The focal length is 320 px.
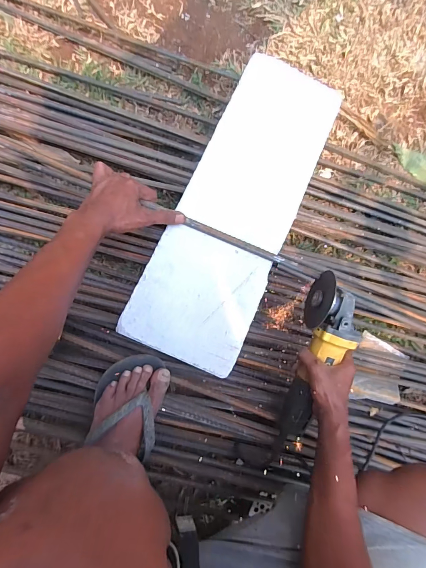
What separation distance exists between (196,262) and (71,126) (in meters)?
0.406

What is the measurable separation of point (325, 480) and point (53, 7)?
42.66 inches

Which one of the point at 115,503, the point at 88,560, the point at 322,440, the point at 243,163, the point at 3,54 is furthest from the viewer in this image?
the point at 3,54

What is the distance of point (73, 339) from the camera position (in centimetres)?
57.9

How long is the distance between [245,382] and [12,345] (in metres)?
0.473

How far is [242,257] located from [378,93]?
64.0cm

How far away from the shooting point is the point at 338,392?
20.25 inches

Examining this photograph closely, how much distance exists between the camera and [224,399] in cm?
62.7

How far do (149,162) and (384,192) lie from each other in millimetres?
591

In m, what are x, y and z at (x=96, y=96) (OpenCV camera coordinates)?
(-0.265, -0.427, 0.735)

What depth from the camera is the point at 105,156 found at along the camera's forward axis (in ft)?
2.323

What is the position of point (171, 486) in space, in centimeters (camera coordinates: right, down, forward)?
(-8.7, 42.9, 68.3)

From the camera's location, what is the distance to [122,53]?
0.759 meters

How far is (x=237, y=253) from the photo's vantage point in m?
0.564

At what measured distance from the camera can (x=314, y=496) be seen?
442mm

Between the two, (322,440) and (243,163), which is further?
(243,163)

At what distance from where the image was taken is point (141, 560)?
150 mm

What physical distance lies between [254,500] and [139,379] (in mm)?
387

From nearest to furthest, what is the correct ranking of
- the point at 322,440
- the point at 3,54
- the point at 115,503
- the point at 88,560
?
1. the point at 88,560
2. the point at 115,503
3. the point at 322,440
4. the point at 3,54

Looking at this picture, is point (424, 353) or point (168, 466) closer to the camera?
point (168, 466)

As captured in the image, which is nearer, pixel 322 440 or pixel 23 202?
pixel 322 440

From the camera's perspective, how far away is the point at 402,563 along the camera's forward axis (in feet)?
1.368

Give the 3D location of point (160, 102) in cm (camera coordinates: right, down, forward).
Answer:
(-12.6, -43.3, 77.1)
